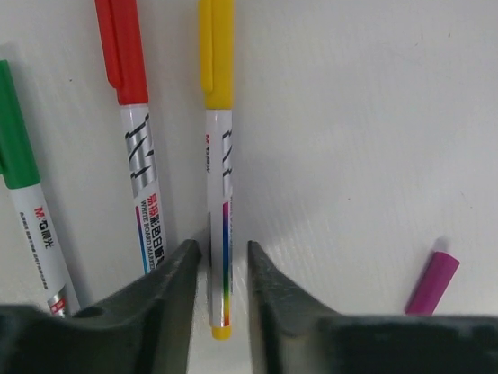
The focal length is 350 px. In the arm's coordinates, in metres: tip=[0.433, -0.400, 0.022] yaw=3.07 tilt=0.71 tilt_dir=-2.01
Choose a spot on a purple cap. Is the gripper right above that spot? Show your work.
Purple cap: at (431, 287)
Going straight down, the gripper lands at: (234, 244)
Gap right in the picture ~ 0.107 m
Gap up in the picture ~ -0.033 m
Picture right, in the arm's axes = (cos(yaw), sin(yaw)) = (cos(3.07), sin(3.07)) = (-0.997, 0.072)
Picture up, in the arm's axes = (-sin(yaw), cos(yaw)) = (-0.072, -0.997)
Move = gap right * picture right + gap up * picture up = 0.107 * (-0.997, 0.072) + (-0.033) * (-0.072, -0.997) = (-0.104, 0.041) m
New position = tip + move = (0.433, -0.400) + (-0.104, 0.041) = (0.329, -0.359) m
Length of the move = sqrt((-0.104)**2 + 0.041**2) = 0.112 m
Lined up (within 0.02 m)? 0.112 >= 0.02, so no
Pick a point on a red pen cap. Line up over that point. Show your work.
Red pen cap: at (116, 4)
Going straight down, the gripper lands at: (234, 244)
Gap right in the picture ~ -0.044 m
Gap up in the picture ~ 0.090 m
Picture right, in the arm's axes = (cos(yaw), sin(yaw)) = (cos(3.07), sin(3.07)) = (-0.997, 0.072)
Picture up, in the arm's axes = (-sin(yaw), cos(yaw)) = (-0.072, -0.997)
Move = gap right * picture right + gap up * picture up = -0.044 * (-0.997, 0.072) + 0.090 * (-0.072, -0.997) = (0.037, -0.093) m
New position = tip + move = (0.433, -0.400) + (0.037, -0.093) = (0.470, -0.493) m
Length of the move = sqrt(0.037**2 + (-0.093)**2) = 0.100 m
Lined up before moving (within 0.02 m)? 0.100 >= 0.02, so no
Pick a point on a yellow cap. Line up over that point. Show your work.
Yellow cap: at (216, 6)
Going straight down, the gripper lands at: (234, 244)
Gap right in the picture ~ -0.011 m
Gap up in the picture ~ 0.091 m
Picture right, in the arm's axes = (cos(yaw), sin(yaw)) = (cos(3.07), sin(3.07)) = (-0.997, 0.072)
Picture up, in the arm's axes = (-sin(yaw), cos(yaw)) = (-0.072, -0.997)
Move = gap right * picture right + gap up * picture up = -0.011 * (-0.997, 0.072) + 0.091 * (-0.072, -0.997) = (0.004, -0.092) m
New position = tip + move = (0.433, -0.400) + (0.004, -0.092) = (0.437, -0.492) m
Length of the move = sqrt(0.004**2 + (-0.092)**2) = 0.092 m
Lined up before moving (within 0.02 m)? 0.092 >= 0.02, so no
